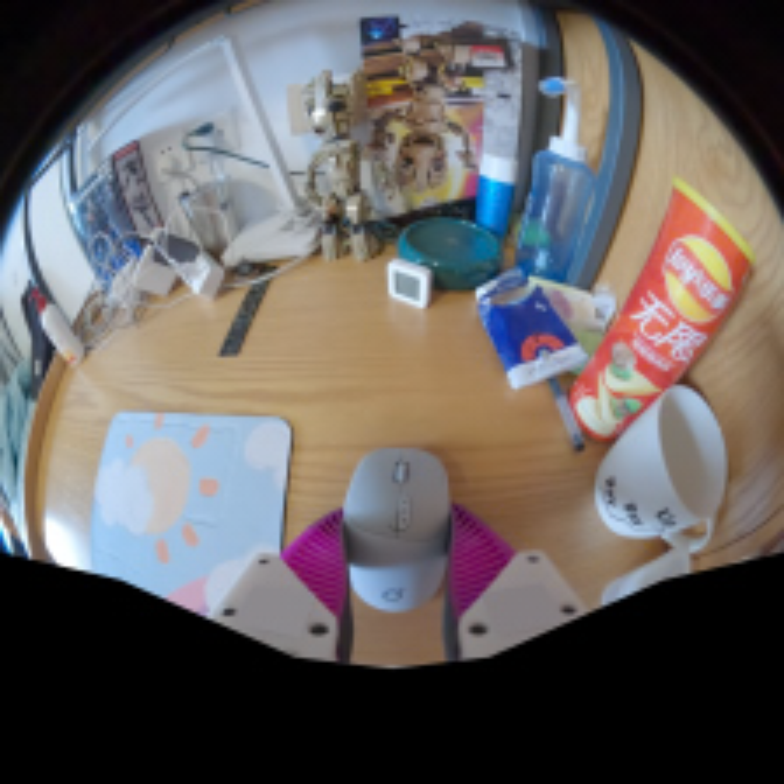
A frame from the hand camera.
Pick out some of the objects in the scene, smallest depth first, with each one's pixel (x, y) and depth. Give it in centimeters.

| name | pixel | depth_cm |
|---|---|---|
| light blue mouse pad | [183, 502] | 19.7 |
| blue snack packet | [530, 337] | 24.5 |
| blue pump bottle | [554, 215] | 25.1 |
| small white digital clock | [407, 281] | 28.4 |
| blue cylindrical bottle | [495, 190] | 28.9 |
| black ruler | [236, 334] | 29.6 |
| teal round bowl | [456, 253] | 30.6 |
| white power adapter | [152, 274] | 31.9 |

